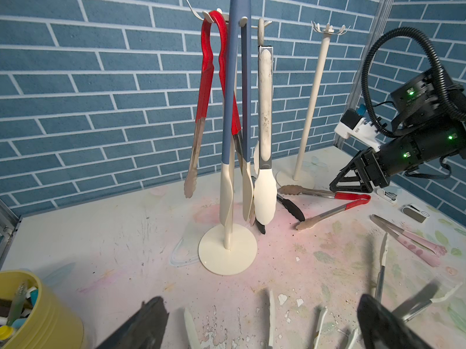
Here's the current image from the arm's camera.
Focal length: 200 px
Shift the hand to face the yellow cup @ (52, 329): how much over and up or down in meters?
left 0.256 / down 0.164
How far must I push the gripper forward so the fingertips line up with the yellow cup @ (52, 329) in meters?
0.077
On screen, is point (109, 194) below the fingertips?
no
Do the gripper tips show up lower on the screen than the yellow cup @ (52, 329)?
no
